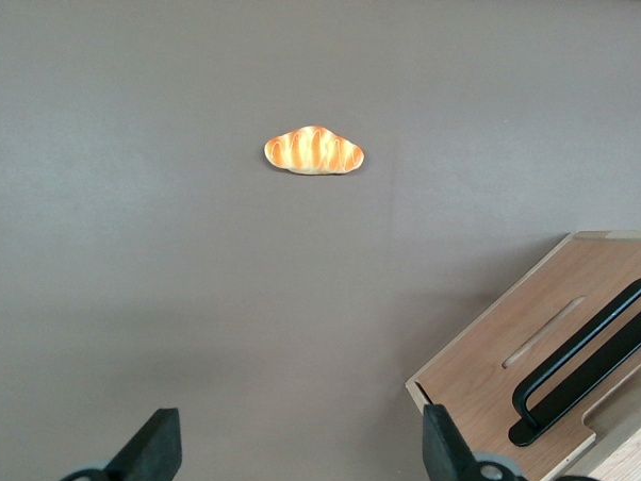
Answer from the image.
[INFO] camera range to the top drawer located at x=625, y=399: 312 millimeters.
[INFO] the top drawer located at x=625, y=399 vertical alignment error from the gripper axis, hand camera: Down 76 millimeters.
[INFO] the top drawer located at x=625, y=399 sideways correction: Right 237 millimeters.
